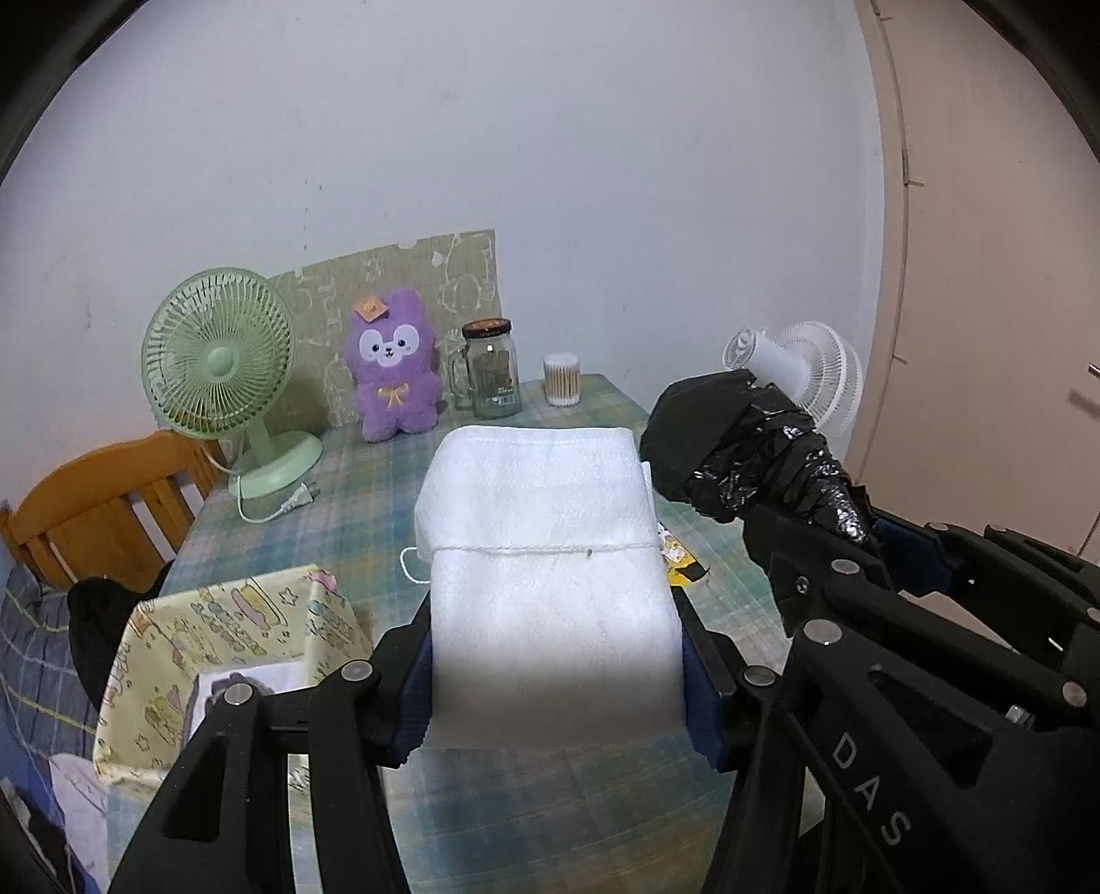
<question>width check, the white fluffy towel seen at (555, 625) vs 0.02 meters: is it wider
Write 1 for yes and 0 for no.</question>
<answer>1</answer>
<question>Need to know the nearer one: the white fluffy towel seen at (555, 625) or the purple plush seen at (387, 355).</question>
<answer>the white fluffy towel</answer>
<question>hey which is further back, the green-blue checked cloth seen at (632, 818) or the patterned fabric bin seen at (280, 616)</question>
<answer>the patterned fabric bin</answer>
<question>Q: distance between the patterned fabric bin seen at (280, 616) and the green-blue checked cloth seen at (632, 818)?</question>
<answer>about 27.5 centimeters</answer>
